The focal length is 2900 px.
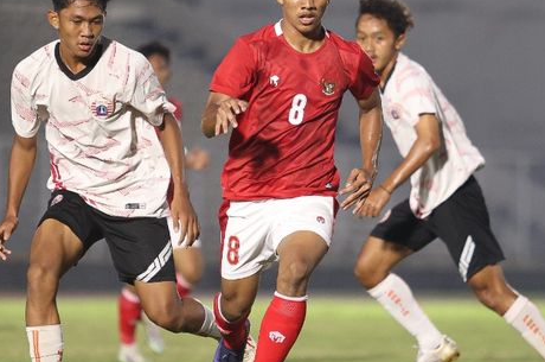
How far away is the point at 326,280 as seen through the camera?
56620mm

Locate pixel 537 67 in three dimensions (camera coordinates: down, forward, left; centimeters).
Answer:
(-272, 6931, -634)

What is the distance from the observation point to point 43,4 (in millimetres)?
67390

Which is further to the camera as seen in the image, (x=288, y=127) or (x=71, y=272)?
(x=71, y=272)

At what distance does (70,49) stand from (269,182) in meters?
1.18

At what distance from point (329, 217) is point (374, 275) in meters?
4.67

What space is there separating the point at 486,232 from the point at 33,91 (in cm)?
409

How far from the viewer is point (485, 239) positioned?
1744 cm

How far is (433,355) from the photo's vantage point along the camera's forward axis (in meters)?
18.4

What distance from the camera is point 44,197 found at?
2097 inches

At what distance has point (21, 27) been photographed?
67.0 meters

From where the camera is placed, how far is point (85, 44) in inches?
554

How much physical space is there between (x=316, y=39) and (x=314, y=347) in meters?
13.8

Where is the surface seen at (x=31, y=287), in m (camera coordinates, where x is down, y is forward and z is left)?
(0.52, 14.16, 1.18)

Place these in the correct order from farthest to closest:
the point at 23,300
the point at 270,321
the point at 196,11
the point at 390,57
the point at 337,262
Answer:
1. the point at 196,11
2. the point at 337,262
3. the point at 23,300
4. the point at 390,57
5. the point at 270,321

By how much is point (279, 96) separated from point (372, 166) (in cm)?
80

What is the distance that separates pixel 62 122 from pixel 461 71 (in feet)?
186

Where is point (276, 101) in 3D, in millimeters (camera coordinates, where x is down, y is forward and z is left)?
(-386, 14087, -20)

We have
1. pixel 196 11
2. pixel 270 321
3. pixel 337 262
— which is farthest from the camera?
pixel 196 11

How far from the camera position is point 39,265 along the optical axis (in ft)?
46.3

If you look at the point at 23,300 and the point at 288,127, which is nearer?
the point at 288,127

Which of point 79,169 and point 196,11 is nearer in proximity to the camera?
point 79,169

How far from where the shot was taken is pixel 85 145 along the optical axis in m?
14.6
